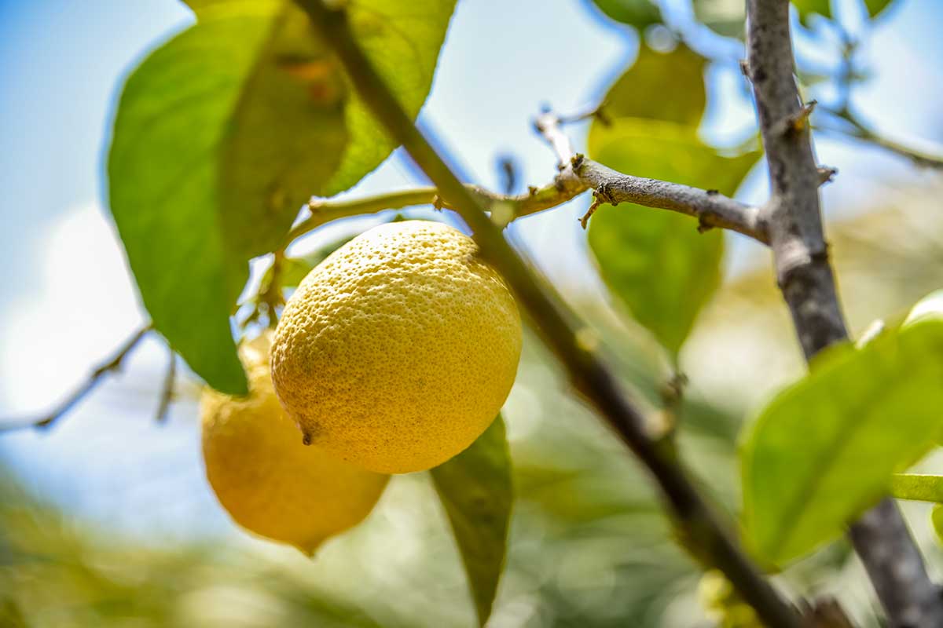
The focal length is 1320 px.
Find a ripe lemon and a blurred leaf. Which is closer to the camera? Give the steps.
Ripe lemon: at (398, 348), depth ≈ 31.3 cm
Blurred leaf: at (658, 235), depth ≈ 46.0 cm
Depths: 31.3 < 46.0
Closer to the camera: ripe lemon
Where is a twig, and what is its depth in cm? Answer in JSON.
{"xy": [561, 191], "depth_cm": 31.8}
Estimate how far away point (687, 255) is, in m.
0.461
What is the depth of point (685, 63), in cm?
53.9
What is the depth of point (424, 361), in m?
0.314
